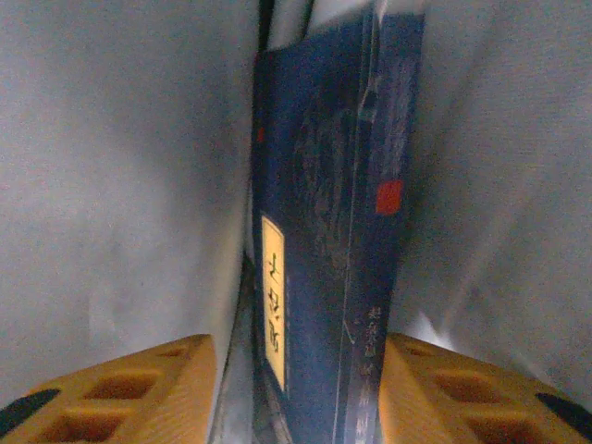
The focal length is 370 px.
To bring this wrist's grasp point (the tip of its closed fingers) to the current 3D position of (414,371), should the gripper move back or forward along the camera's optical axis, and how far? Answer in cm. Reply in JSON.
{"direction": "back", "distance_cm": 2.3}

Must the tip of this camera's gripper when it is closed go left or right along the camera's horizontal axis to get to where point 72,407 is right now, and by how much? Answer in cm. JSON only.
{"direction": "left", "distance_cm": 3.7}

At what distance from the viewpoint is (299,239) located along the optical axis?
0.332 feet

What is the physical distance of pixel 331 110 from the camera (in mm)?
75

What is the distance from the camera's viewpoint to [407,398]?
0.071 meters

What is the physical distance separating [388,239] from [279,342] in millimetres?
79

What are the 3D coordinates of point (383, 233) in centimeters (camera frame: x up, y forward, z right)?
(-0.3, 6.8, 1.7)

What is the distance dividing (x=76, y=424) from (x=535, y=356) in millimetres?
85

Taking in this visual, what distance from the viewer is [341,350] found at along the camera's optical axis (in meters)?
0.082

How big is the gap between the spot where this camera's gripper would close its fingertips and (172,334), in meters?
0.064

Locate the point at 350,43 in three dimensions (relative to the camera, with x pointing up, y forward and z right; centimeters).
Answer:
(3.2, 6.6, 1.0)

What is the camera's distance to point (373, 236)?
0.068m

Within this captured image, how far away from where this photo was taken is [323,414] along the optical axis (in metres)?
0.098

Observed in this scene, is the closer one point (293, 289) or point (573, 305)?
point (573, 305)

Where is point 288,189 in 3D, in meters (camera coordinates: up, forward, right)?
(0.009, 0.106, -0.002)

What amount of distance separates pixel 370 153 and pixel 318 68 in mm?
27

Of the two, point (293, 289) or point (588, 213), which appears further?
point (293, 289)

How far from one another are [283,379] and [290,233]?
0.196 ft

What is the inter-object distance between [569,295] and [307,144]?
6.2 cm

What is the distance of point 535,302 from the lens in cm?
7.2

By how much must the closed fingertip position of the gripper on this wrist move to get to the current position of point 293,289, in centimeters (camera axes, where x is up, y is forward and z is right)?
(1.3, 1.7, -0.1)

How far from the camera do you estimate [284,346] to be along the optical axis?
12.6cm

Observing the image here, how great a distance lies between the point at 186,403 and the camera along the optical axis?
7.3cm

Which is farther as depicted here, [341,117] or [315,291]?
[315,291]

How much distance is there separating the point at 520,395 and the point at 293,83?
0.272 feet
